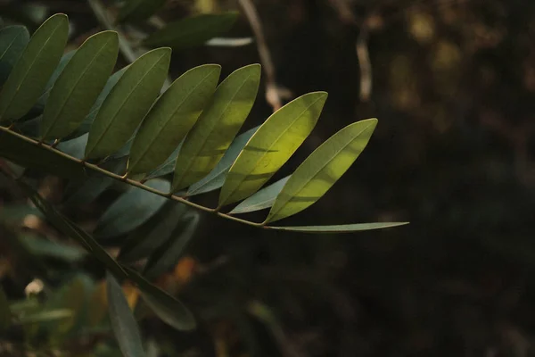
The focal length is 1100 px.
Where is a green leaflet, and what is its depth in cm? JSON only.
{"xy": [339, 228], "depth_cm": 40.8}
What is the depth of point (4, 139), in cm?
43.7
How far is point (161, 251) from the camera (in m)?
0.54
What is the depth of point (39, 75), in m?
0.43
